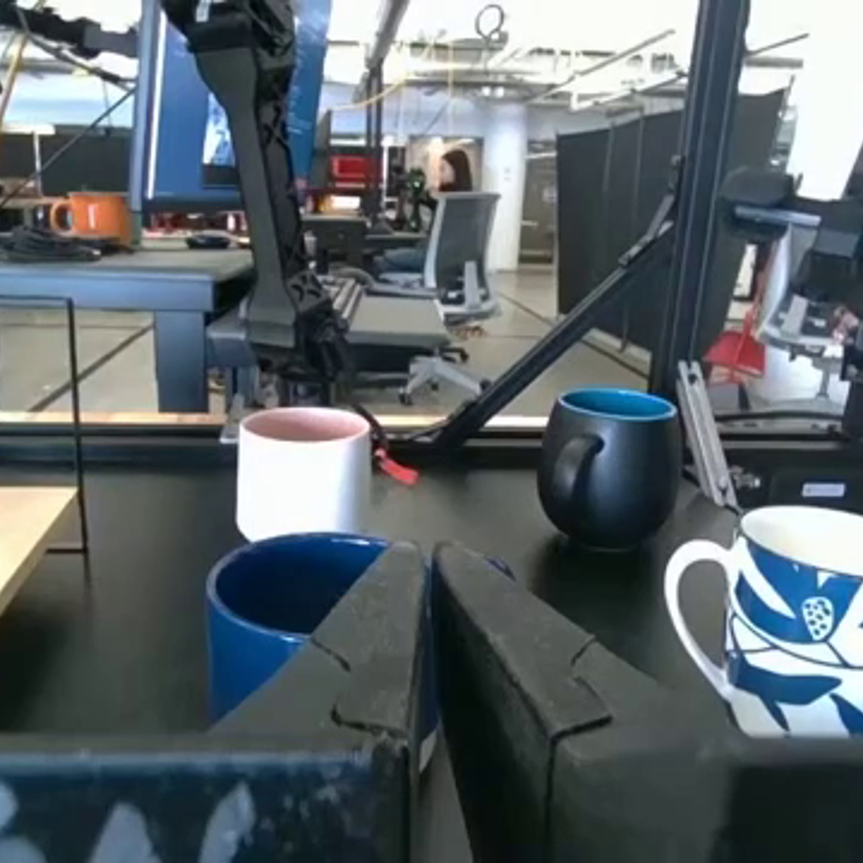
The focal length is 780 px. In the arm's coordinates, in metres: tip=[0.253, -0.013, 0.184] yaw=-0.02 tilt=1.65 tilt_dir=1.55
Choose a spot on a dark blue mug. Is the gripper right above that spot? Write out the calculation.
Dark blue mug: at (284, 578)
Going straight down, the gripper lands: below the picture
Error right in the picture ≈ -0.042 m
Error up in the picture ≈ 0.239 m
Picture right, in the arm's axes = (cos(yaw), sin(yaw)) = (cos(-0.02), sin(-0.02)) = (1.000, -0.020)
Picture up, in the arm's axes = (-sin(yaw), cos(yaw)) = (0.020, 1.000)
Move = error right × picture right + error up × picture up = -0.042 × (1.000, -0.020) + 0.239 × (0.020, 1.000) = (-0.037, 0.240) m
Goal = tip + move = (0.253, -0.013) + (-0.037, 0.240) = (0.216, 0.227) m
Length of the move = √((-0.037)² + 0.240²) = 0.243 m
Lined up (within 0.02 m)? 0.243 ≥ 0.02, so no
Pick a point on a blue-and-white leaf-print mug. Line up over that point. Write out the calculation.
Blue-and-white leaf-print mug: at (837, 576)
Going straight down, the gripper lands: below the picture
Error right in the picture ≈ 0.186 m
Error up in the picture ≈ 0.186 m
Picture right, in the arm's axes = (cos(yaw), sin(yaw)) = (cos(-0.02), sin(-0.02)) = (1.000, -0.020)
Picture up, in the arm's axes = (-sin(yaw), cos(yaw)) = (0.020, 1.000)
Move = error right × picture right + error up × picture up = 0.186 × (1.000, -0.020) + 0.186 × (0.020, 1.000) = (0.190, 0.182) m
Goal = tip + move = (0.253, -0.013) + (0.190, 0.182) = (0.443, 0.169) m
Length of the move = √(0.190² + 0.182²) = 0.263 m
Lined up before moving (within 0.02 m)? 0.263 ≥ 0.02, so no
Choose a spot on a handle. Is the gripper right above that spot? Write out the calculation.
Handle: at (698, 550)
Going straight down, the gripper lands: below the picture
Error right in the picture ≈ 0.160 m
Error up in the picture ≈ 0.251 m
Picture right, in the arm's axes = (cos(yaw), sin(yaw)) = (cos(-0.02), sin(-0.02)) = (1.000, -0.020)
Picture up, in the arm's axes = (-sin(yaw), cos(yaw)) = (0.020, 1.000)
Move = error right × picture right + error up × picture up = 0.160 × (1.000, -0.020) + 0.251 × (0.020, 1.000) = (0.165, 0.248) m
Goal = tip + move = (0.253, -0.013) + (0.165, 0.248) = (0.418, 0.235) m
Length of the move = √(0.165² + 0.248²) = 0.298 m
Lined up (within 0.02 m)? 0.298 ≥ 0.02, so no
